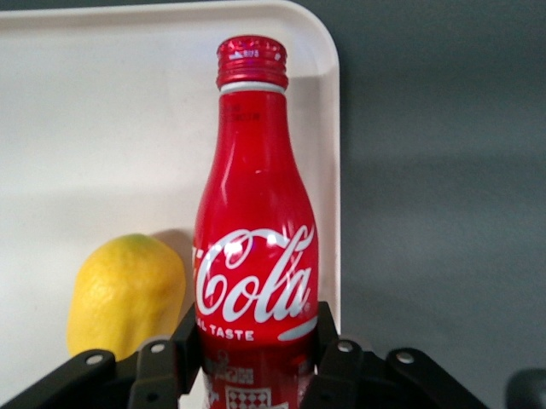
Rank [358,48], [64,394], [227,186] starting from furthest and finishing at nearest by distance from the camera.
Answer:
[358,48], [227,186], [64,394]

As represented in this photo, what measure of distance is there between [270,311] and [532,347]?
0.613 feet

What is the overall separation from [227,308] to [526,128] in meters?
0.19

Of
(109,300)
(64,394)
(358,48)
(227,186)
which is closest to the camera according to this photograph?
(64,394)

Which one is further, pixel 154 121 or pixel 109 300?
pixel 154 121

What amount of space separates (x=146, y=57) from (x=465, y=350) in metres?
0.26

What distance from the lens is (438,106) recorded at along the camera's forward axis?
181 millimetres

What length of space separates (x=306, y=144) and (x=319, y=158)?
0.01 meters

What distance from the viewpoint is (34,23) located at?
0.18 meters

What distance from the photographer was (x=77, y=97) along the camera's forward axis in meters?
0.18

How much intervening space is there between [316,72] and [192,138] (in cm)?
7.8

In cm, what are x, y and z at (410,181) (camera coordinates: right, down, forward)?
(7.6, -1.3, 18.7)

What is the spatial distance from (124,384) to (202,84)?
0.15 metres

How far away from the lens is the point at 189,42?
179 mm

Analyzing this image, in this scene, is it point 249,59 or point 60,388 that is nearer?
point 60,388

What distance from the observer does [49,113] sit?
0.613ft

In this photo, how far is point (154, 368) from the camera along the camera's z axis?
0.311 feet

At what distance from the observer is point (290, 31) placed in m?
0.18

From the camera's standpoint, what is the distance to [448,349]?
200mm

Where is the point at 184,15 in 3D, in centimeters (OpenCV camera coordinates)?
(-4.9, -10.1, 17.4)

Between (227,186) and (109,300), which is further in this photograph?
(109,300)

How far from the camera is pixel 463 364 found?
201 millimetres

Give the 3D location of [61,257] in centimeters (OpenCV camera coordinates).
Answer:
(-13.1, 3.2, 19.9)
